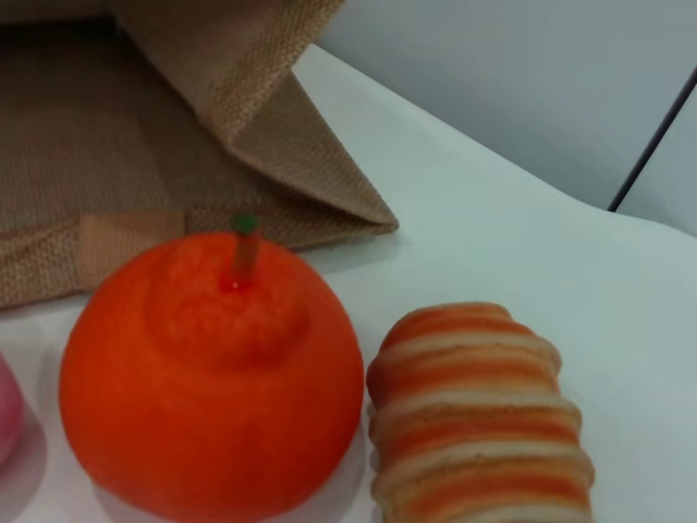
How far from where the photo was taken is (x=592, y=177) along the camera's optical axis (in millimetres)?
375

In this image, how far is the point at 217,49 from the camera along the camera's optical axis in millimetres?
253

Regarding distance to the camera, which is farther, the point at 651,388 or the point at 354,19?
the point at 354,19

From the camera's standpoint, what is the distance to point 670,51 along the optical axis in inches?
12.42

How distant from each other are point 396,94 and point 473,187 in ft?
0.359

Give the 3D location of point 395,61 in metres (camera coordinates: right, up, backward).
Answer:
(0.025, 0.124, -0.407)

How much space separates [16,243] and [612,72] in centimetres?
28.6

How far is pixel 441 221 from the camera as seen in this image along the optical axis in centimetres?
31.8

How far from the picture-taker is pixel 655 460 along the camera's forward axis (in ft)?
0.820

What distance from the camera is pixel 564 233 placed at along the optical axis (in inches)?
13.02

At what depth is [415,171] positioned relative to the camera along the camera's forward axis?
34.1 cm

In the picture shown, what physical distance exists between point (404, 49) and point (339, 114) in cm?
7.1

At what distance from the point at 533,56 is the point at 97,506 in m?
0.297

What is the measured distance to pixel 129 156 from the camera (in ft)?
0.957

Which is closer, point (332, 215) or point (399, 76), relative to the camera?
point (332, 215)

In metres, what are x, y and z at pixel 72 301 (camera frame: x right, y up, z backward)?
(-0.106, -0.014, -0.248)

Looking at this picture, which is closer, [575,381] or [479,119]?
[575,381]

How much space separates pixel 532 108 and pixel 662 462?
0.204m

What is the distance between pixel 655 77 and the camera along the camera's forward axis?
0.327 m

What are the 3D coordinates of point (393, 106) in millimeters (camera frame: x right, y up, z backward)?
(22, 90, -377)

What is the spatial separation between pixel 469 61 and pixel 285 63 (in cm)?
17.3
